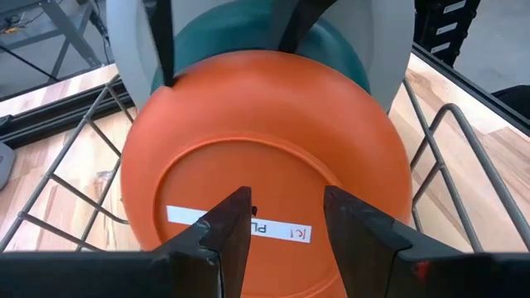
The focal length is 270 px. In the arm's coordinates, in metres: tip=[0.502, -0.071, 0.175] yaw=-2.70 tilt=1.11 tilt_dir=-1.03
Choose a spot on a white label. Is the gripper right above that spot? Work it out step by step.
White label: at (281, 230)
Spot straight below the gripper: (308, 261)
Offset right in the picture ≈ -0.012 m
Offset up in the picture ≈ 0.011 m
Picture right, in the arm's axes = (cos(yaw), sin(yaw)) = (cos(-2.70), sin(-2.70)) = (-0.904, -0.427)
Picture up, in the arm's axes = (-sin(yaw), cos(yaw)) = (0.427, -0.904)
Move = offset right × picture right + offset up × picture up = -0.012 × (-0.904, -0.427) + 0.011 × (0.427, -0.904) = (0.016, -0.005) m
Goal = tip + move = (0.502, -0.071) + (0.016, -0.005) = (0.518, -0.076) m
Length of the move = √(0.016² + (-0.005)²) = 0.017 m
Lined up (within 0.02 m)? 0.017 < 0.02, so yes
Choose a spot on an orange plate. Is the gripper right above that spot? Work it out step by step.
Orange plate: at (265, 157)
Spot straight below the gripper: (308, 261)
Offset right in the picture ≈ -0.013 m
Offset up in the picture ≈ 0.031 m
Picture right, in the arm's axes = (cos(yaw), sin(yaw)) = (cos(-2.70), sin(-2.70)) = (-0.904, -0.427)
Picture up, in the arm's axes = (-sin(yaw), cos(yaw)) = (0.427, -0.904)
Move = offset right × picture right + offset up × picture up = -0.013 × (-0.904, -0.427) + 0.031 × (0.427, -0.904) = (0.025, -0.022) m
Goal = tip + move = (0.502, -0.071) + (0.025, -0.022) = (0.527, -0.093) m
Length of the move = √(0.025² + (-0.022)²) = 0.033 m
Lined up (within 0.02 m)? 0.033 ≥ 0.02, so no
